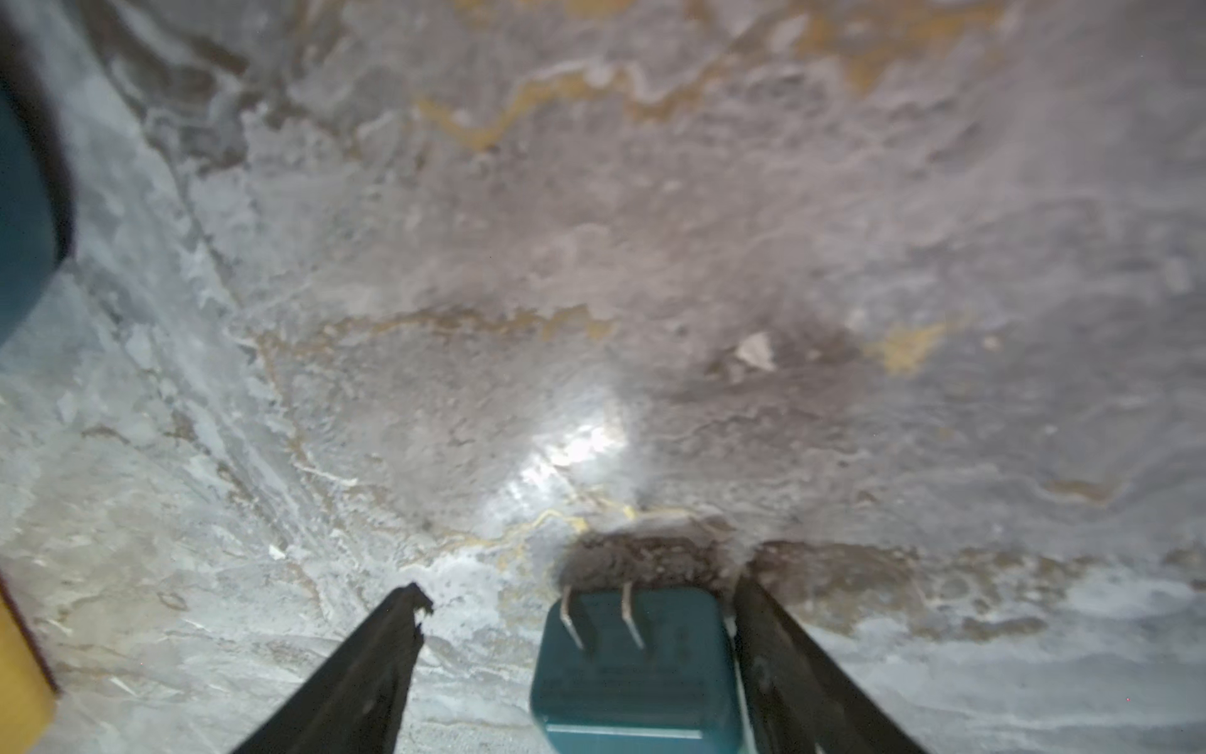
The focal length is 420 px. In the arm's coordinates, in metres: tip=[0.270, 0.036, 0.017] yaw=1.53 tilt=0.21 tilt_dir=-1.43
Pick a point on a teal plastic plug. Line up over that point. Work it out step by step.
Teal plastic plug: pixel (634, 684)
Spot straight below the gripper: (586, 614)
Error right in the image ≈ 0.012 m
Error up in the image ≈ -0.004 m
Image right, in the arm's axes = (cos(yaw), sin(yaw)) = (cos(1.53), sin(1.53)) = (0.041, 0.999)
Image up, in the arm's axes = (-sin(yaw), cos(yaw)) = (-0.999, 0.041)
Move = error right × image right + error up × image up = 0.012 × (0.041, 0.999) + (-0.004) × (-0.999, 0.041) = (0.004, 0.012) m
Target = tip + move = (0.270, 0.036) + (0.004, 0.012) = (0.274, 0.048) m
Distance to move = √(0.004² + 0.012²) = 0.013 m
Already lined up (within 0.02 m)? 0.013 < 0.02, so yes
